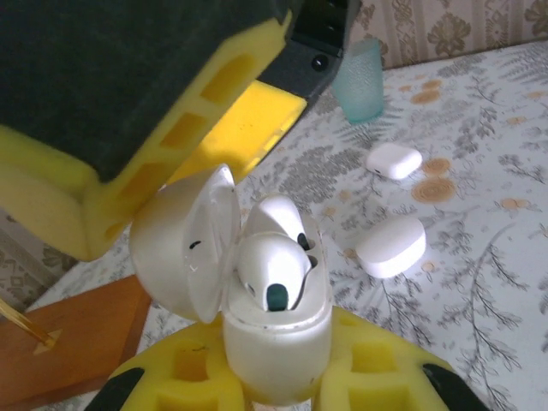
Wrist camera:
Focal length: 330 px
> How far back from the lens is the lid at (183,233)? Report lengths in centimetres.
About 5.4 centimetres
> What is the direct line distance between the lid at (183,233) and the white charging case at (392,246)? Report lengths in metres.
About 0.234 metres
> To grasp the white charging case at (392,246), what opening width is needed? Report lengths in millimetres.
About 56 millimetres
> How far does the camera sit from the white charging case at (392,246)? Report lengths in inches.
About 10.3 inches
